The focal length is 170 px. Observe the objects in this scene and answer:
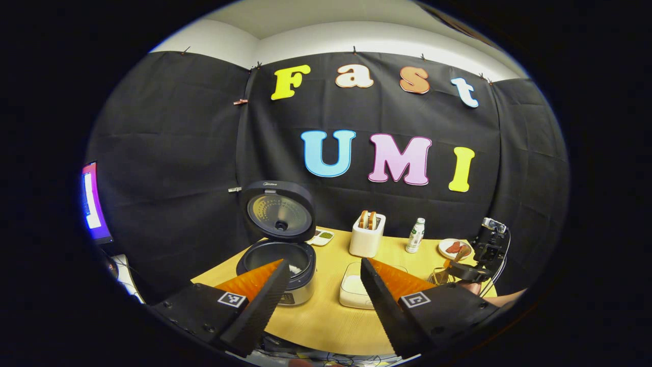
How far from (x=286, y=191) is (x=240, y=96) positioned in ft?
3.790

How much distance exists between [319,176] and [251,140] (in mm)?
595

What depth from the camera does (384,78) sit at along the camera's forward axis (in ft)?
2.471

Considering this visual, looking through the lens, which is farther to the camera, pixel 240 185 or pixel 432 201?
pixel 240 185

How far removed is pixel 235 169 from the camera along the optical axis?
107.1cm

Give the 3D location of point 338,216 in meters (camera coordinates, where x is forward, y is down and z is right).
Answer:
(1.026, 0.224, 0.082)

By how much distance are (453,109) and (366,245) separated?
1.033m

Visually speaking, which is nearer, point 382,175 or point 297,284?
point 297,284

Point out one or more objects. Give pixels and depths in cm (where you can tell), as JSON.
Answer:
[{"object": "yellow wooden table", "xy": [326, 315]}, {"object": "white toaster", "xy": [367, 236], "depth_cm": 64.5}, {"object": "rice cooker", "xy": [306, 287], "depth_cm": 35.7}, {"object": "small white bottle", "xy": [415, 236], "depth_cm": 63.8}, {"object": "wire chopstick holder", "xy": [438, 277]}]

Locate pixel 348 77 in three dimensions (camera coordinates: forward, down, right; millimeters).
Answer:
(820, -785, 140)

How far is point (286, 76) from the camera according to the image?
0.912 metres

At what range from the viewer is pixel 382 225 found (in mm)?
689

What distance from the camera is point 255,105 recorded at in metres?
1.014

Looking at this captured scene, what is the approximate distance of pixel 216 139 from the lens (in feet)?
2.858

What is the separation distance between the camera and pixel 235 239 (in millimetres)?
1043

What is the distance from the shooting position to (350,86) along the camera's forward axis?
0.833 m

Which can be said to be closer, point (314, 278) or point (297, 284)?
point (297, 284)

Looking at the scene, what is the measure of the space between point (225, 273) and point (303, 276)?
38.0 centimetres
